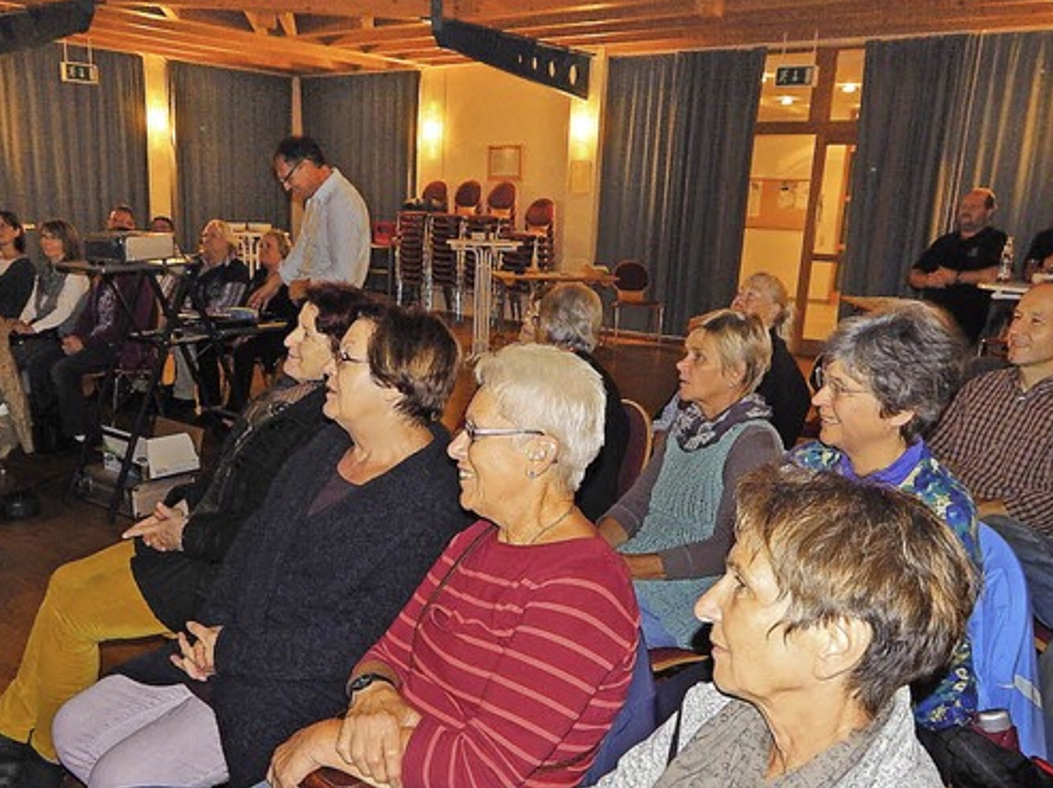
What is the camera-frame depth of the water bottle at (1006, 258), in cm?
618.4
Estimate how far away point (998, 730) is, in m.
1.682
